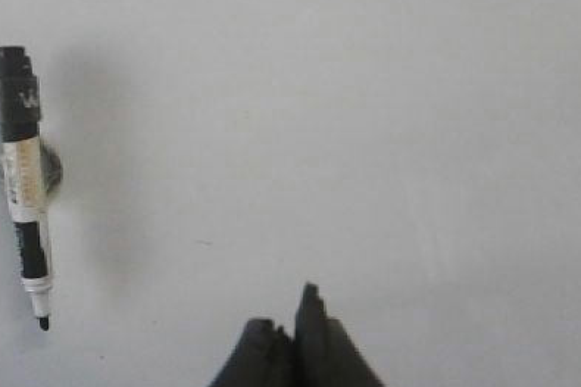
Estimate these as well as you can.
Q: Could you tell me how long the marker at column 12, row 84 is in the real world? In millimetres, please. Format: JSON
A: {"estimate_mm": 137}
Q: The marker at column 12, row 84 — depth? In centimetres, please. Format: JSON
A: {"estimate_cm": 32.5}
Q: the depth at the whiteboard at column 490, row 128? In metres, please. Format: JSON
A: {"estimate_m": 0.393}
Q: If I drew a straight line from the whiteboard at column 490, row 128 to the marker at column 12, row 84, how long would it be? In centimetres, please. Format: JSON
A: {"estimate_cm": 24.3}
